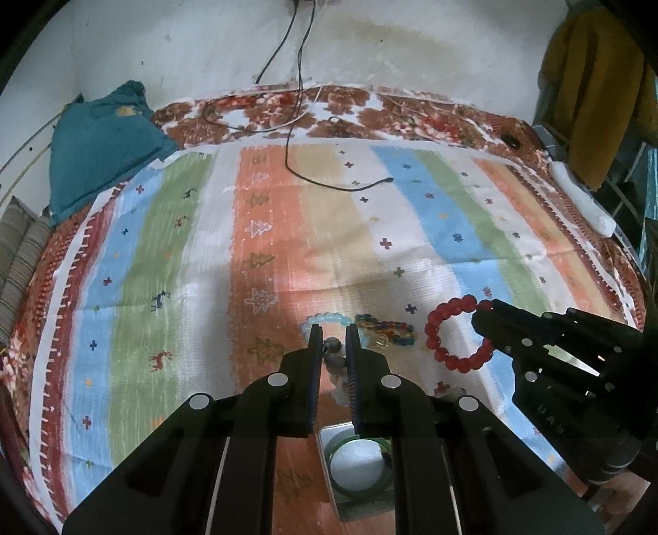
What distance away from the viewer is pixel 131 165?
435 millimetres

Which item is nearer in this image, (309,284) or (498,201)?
(309,284)

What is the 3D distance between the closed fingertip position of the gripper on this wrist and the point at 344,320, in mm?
174

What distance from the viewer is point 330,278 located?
33.4 centimetres

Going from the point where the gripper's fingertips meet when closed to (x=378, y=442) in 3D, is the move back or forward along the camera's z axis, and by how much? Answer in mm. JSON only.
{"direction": "forward", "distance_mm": 81}

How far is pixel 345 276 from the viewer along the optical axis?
0.34 metres

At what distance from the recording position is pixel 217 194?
41.2cm

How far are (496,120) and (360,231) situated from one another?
99.0cm

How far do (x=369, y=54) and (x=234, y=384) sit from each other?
99.8 centimetres

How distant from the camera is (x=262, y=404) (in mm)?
66

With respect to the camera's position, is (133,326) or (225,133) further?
(225,133)

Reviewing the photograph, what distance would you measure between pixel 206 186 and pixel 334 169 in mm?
257

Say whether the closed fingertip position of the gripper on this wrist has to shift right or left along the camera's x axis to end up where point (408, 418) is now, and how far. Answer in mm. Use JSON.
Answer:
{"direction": "right", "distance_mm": 21}

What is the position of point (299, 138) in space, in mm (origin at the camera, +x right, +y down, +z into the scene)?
(-84, -329, 564)

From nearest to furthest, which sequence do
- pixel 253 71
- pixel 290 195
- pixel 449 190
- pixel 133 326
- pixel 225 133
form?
pixel 133 326
pixel 290 195
pixel 449 190
pixel 225 133
pixel 253 71

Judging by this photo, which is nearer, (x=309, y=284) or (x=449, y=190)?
(x=309, y=284)

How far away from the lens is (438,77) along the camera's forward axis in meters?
0.71

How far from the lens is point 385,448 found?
0.680 feet

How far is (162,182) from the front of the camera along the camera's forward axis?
426 millimetres

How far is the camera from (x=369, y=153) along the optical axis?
0.55 meters

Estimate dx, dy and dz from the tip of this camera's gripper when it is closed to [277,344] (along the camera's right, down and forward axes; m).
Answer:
(-0.062, 0.047, 0.140)

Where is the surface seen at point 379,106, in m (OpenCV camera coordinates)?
(0.153, -0.546, 0.703)

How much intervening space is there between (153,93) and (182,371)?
3.179 feet

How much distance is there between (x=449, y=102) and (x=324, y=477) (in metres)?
1.19

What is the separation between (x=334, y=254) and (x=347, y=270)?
0.03 meters

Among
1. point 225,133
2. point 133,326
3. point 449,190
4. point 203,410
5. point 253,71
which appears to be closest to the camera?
point 203,410

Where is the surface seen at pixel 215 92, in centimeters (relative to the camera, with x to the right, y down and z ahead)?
(-41.8, -63.4, 66.1)
